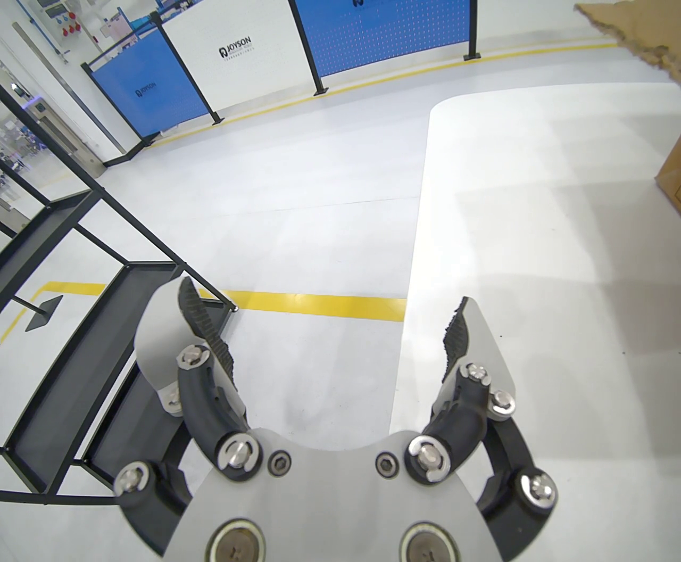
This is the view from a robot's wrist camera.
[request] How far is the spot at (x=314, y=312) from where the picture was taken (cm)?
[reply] 105.4 cm
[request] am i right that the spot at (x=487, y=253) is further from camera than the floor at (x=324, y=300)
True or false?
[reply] False
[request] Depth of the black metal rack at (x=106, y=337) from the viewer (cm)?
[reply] 81.3 cm
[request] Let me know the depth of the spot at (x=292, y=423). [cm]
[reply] 83.2 cm
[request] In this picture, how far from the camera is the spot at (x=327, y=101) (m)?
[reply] 2.289 m
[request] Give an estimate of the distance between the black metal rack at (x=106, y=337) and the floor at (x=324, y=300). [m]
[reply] 0.771 m
